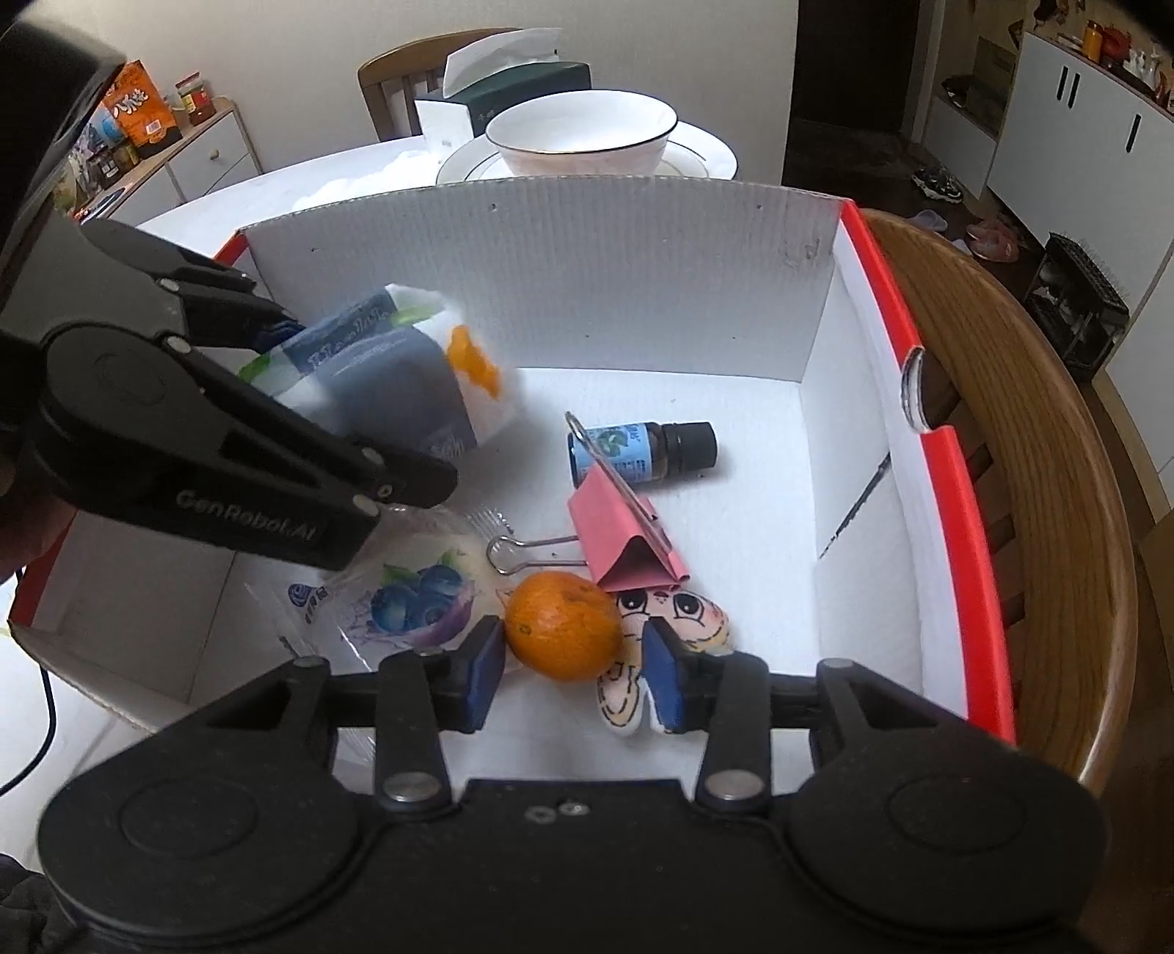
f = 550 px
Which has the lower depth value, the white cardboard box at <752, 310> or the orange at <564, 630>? the orange
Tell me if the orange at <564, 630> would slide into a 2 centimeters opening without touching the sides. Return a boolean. false
